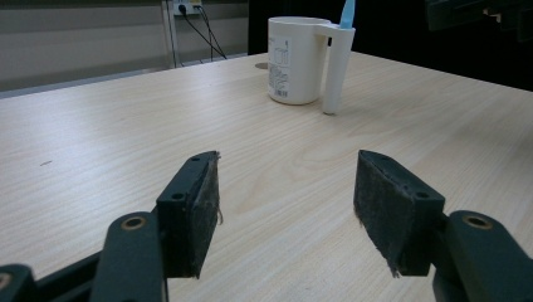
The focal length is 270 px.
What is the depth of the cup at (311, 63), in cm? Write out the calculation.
Actual span: about 9.7 cm
Opposite edges: (267, 54), (345, 70)
Span in the image = sqrt((345 - 267)^2 + (70 - 54)^2) = 80 px
Distance from the camera = focal length * actual span / span in the image = 270 * 9.7 / 80 = 32.7 cm
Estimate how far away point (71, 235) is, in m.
0.169
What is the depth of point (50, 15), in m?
1.164
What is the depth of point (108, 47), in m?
1.356
